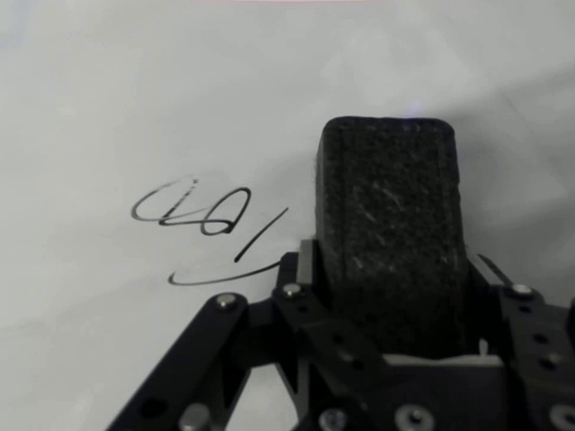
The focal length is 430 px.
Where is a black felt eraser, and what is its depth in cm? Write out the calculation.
Pixel: (389, 197)
Edges: (317, 241), (462, 233)
Size in the image = √((462 - 317)² + (241 - 233)²) = 145 px
Real size ≈ 4.8 cm
Distance from the camera = focal length × real size / size in the image = 430 × 4.8 / 145 = 14.2 cm
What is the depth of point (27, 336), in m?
0.14
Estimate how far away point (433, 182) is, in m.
0.15
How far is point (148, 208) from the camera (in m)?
0.16
